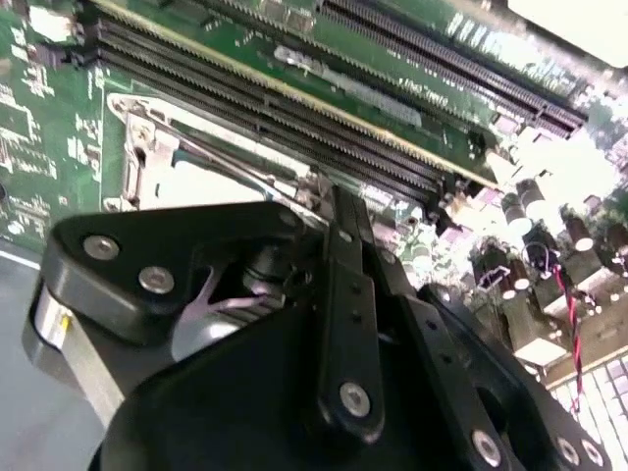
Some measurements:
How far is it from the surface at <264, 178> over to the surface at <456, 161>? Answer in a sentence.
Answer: Taking depth into account, the surface at <264, 178> and the surface at <456, 161> are 76 millimetres apart.
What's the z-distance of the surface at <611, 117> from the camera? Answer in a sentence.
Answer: The distance between the lens and the surface at <611, 117> is 126 millimetres.
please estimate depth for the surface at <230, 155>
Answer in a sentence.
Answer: The surface at <230, 155> lies at roughly 155 millimetres from the camera.
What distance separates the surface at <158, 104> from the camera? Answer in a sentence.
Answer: From the lens, the surface at <158, 104> is about 148 millimetres away.
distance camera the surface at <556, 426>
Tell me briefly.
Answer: The camera depth at the surface at <556, 426> is 84 millimetres.
